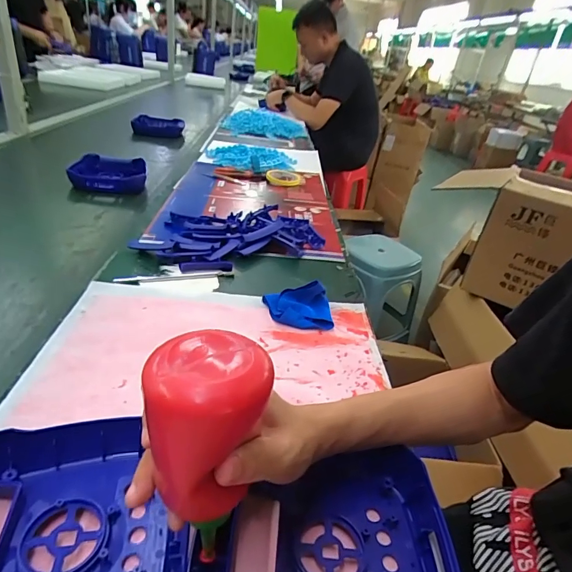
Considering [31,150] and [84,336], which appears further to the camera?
[31,150]

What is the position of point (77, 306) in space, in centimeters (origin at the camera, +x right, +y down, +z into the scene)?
(-27.4, 2.7, 52.6)

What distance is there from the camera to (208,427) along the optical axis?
18.3cm

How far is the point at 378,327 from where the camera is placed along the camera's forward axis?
5.552 feet

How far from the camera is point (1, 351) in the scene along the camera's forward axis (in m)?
0.45

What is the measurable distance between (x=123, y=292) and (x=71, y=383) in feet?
0.60

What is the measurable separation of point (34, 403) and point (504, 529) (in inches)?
18.88

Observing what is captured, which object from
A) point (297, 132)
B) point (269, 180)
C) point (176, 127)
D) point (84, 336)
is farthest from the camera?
point (297, 132)

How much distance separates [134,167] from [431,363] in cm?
101.2

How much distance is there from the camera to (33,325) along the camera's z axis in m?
0.49

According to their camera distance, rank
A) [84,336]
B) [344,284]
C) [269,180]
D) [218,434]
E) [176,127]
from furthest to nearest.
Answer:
1. [176,127]
2. [269,180]
3. [344,284]
4. [84,336]
5. [218,434]

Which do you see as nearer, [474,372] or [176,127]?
[474,372]

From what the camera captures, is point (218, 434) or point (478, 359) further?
point (478, 359)

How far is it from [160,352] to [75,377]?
276 millimetres

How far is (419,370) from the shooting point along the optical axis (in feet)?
3.92

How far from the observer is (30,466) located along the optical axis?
0.32 m

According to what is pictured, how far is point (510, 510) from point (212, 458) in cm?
39.0

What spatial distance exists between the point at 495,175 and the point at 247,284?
117.4 cm

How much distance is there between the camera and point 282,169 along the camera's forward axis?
1.23 m

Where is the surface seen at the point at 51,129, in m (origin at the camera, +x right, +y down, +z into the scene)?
(-0.773, -0.516, 1.328)

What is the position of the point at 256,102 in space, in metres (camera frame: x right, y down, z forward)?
(-0.185, -1.156, 2.538)

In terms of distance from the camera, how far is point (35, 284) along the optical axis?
1.980ft

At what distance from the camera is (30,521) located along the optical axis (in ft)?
0.95
